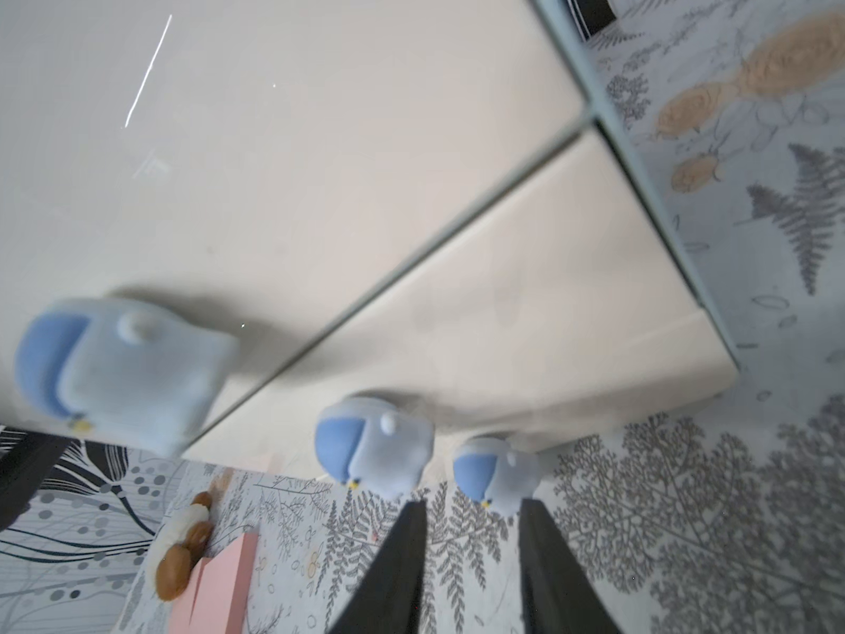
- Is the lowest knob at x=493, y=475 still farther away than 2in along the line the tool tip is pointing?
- No.
